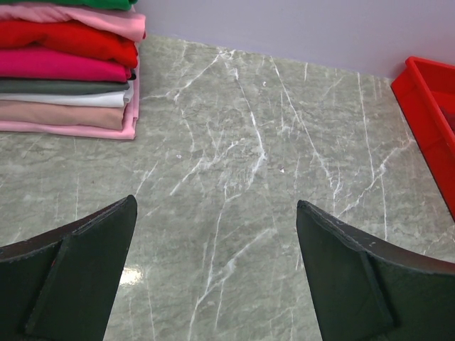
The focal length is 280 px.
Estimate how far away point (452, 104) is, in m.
0.74
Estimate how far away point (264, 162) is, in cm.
47.8
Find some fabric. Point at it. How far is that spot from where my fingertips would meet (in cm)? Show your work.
Where the fingertips would meet: pixel (215, 205), depth ≈ 14.9 cm
Fabric: pixel (33, 62), depth ≈ 31.9 cm
Ahead = object depth − fingertip depth = 31.9 − 14.9 = 17.0 cm
Right of the fingertips ≈ -21.7 cm
Down from the fingertips ≈ -14.5 cm
Distance = √(ahead² + right² + down²) = √(17.0² + (-21.7)² + (-14.5)²) = 31.1 cm
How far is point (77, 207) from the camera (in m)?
0.36
